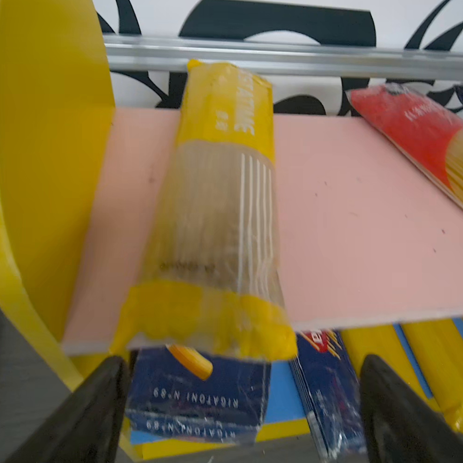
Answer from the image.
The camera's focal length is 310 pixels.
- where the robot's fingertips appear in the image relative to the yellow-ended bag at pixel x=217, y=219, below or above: below
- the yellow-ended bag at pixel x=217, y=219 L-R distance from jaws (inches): 0.4 left
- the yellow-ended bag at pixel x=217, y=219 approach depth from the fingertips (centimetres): 8.8
